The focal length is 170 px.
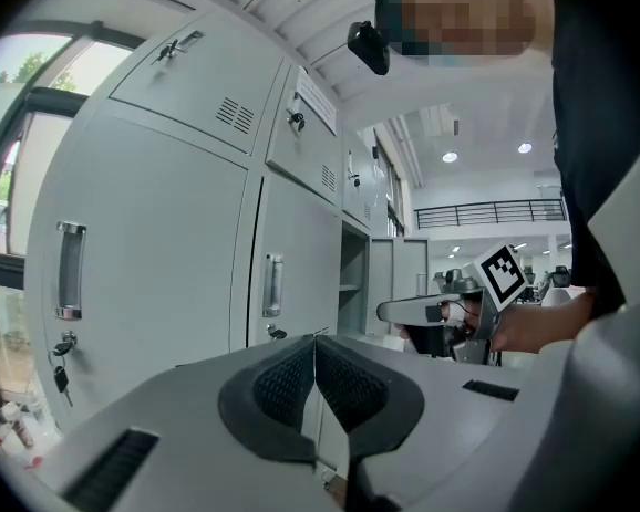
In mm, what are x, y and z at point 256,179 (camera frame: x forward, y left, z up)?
(280, 116, 141)

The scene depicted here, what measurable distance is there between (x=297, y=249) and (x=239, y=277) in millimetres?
136

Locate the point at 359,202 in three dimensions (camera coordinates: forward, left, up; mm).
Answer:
(607, -148, 200)

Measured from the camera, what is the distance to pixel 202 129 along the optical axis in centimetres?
19.4

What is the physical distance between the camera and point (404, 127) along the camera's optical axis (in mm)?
3432

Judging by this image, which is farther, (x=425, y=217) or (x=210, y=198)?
(x=425, y=217)

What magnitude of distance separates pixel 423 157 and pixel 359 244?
19.438 feet

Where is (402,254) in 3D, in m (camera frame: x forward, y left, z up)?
(0.676, -0.353, 0.005)

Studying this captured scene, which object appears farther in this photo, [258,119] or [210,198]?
[258,119]

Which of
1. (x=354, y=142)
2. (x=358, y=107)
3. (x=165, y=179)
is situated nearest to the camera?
(x=165, y=179)

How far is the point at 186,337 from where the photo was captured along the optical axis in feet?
0.63

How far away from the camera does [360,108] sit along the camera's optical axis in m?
1.35

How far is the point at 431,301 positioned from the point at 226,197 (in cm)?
32.2

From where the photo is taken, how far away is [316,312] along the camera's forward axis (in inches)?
16.37

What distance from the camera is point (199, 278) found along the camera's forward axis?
0.21 meters

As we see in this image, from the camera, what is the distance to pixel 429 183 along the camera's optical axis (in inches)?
205.74

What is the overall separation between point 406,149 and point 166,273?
229.29 inches

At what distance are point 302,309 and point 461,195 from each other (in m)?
6.95

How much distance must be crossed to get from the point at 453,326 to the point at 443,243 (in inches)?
255.06

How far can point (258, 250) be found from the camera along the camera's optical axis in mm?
278

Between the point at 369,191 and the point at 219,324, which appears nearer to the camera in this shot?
the point at 219,324

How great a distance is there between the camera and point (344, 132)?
0.53 m

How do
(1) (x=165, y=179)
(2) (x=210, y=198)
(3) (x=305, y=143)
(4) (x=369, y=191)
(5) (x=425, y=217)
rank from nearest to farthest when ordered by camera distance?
(1) (x=165, y=179)
(2) (x=210, y=198)
(3) (x=305, y=143)
(4) (x=369, y=191)
(5) (x=425, y=217)
